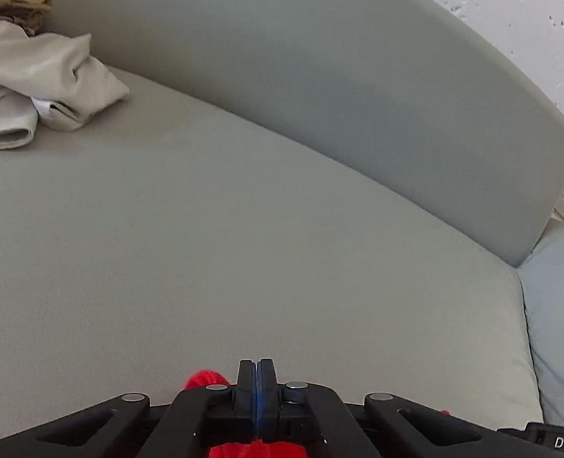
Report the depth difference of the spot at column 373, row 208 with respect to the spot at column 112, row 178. Behind the spot at column 112, row 178, at a greater camera distance, sits the spot at column 373, row 208, by 0.145 m.
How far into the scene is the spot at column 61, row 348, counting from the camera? From the lens, the spot at column 61, row 348 is about 0.161 m away.
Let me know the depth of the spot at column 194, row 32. The photo places the spot at column 194, row 32 at a depth of 0.418 m.
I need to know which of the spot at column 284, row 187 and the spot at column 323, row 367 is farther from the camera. In this photo, of the spot at column 284, row 187 and the spot at column 323, row 367, the more distant one is the spot at column 284, row 187.
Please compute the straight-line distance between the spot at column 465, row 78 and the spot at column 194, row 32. A straight line from the spot at column 465, row 78 to the spot at column 194, row 32 would be 0.342 m long.
